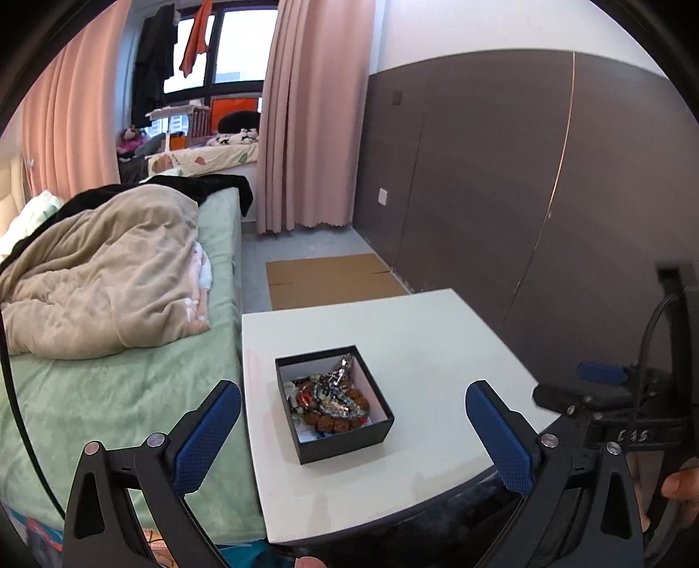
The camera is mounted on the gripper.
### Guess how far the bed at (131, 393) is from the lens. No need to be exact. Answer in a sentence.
From the lens, the bed at (131, 393) is about 11 in away.

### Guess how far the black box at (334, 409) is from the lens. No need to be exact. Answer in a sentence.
From the lens, the black box at (334, 409) is about 12 in away.

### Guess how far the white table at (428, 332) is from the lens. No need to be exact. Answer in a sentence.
From the lens, the white table at (428, 332) is about 18 in away.

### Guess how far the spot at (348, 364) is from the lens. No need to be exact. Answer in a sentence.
From the lens, the spot at (348, 364) is about 13 in away.

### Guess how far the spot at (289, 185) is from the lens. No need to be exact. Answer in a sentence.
From the lens, the spot at (289, 185) is about 61 in away.

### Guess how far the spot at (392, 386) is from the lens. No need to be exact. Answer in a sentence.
From the lens, the spot at (392, 386) is about 14 in away.

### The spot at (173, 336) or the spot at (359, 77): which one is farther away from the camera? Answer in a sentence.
Seen from the camera, of the spot at (173, 336) and the spot at (359, 77) the further one is the spot at (359, 77).

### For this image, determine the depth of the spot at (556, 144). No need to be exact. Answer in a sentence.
From the lens, the spot at (556, 144) is about 19 in away.

